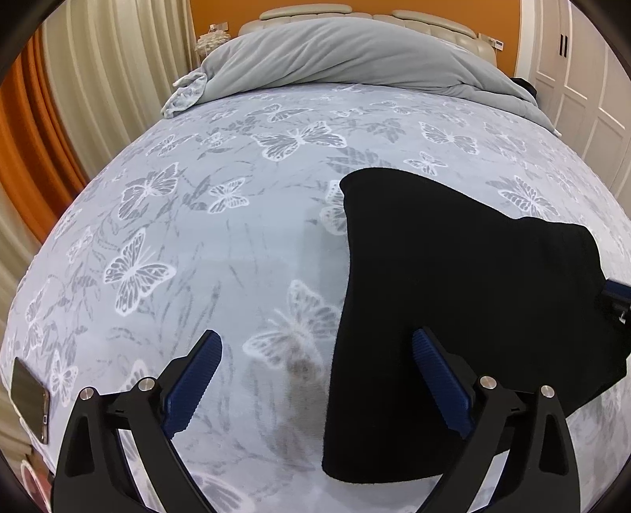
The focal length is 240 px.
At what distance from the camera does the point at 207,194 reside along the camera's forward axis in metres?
0.283

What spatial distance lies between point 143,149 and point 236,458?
0.648m

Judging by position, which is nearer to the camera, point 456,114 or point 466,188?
point 466,188

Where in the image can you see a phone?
(32, 399)

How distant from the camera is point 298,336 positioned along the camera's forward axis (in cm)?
16.5

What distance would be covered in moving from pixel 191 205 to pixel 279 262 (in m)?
0.154

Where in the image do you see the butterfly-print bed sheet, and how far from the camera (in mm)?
(236, 245), 223 mm

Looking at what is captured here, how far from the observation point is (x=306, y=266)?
0.204 meters

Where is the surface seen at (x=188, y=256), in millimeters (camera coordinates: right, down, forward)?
(-124, -1, 218)

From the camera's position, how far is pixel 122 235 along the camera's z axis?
24.9 cm

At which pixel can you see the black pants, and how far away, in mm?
[454, 300], 130 mm

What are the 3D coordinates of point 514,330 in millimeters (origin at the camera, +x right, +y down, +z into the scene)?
(131, 47, 116)

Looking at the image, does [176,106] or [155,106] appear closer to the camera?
[176,106]

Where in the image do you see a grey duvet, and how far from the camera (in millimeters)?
(355, 58), 584 millimeters

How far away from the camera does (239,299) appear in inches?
7.30

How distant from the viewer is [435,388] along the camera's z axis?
78 millimetres

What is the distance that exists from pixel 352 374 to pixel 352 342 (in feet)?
0.055

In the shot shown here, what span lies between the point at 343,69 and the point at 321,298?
2.568 feet

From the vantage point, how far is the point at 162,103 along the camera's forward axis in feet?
3.898

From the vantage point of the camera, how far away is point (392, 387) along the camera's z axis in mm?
106

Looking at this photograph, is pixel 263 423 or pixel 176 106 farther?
pixel 176 106
